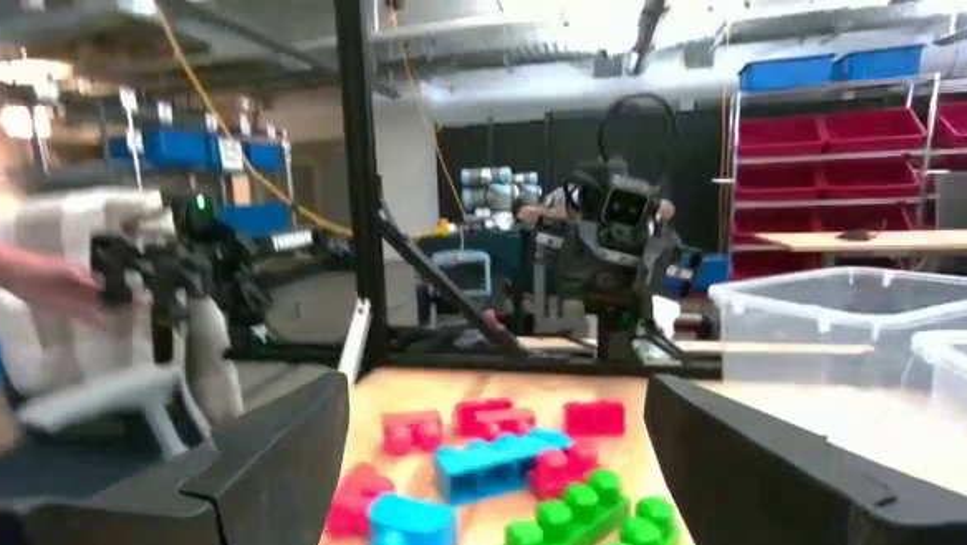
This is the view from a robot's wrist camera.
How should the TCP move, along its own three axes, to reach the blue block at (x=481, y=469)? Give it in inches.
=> right: 0.4in, down: 9.6in and forward: 11.2in
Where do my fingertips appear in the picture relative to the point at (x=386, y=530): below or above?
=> above
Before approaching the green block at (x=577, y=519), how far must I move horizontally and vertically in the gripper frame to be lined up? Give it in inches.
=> right: 3.1in and down: 9.1in
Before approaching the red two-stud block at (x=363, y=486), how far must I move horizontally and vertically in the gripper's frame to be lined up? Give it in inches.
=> left: 3.5in and down: 9.8in
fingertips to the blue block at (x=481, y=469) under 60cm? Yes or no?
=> yes
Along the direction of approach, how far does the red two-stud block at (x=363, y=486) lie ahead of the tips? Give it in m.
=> 0.268m
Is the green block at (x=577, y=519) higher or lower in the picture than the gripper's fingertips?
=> lower
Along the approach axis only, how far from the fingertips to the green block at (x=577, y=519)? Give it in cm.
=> 21.3cm
